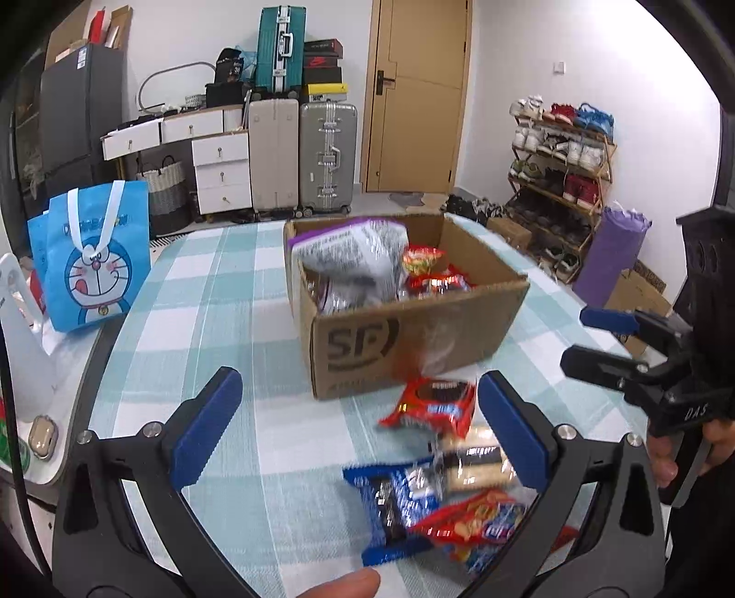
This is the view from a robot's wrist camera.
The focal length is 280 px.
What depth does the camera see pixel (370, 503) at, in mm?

177

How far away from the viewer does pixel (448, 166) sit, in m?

2.846

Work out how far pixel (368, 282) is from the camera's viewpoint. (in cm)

22.8

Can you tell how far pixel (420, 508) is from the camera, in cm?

17.1

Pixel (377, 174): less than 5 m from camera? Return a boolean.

True

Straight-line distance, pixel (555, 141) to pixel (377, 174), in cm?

170.9

